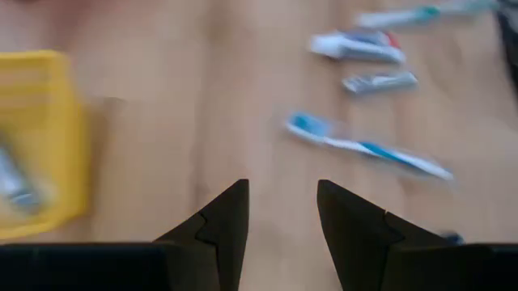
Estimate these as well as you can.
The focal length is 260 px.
the yellow bin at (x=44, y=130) lateral side relative to the gripper:
Left.
depth at the blue-white toothbrush at (x=306, y=126):
0.224 metres.
forward gap from fingertips along the tool axis to the yellow bin:
0.100 metres.
the blue-white toothbrush at (x=306, y=126) L-R distance from jaws:
Right 0.028 metres.
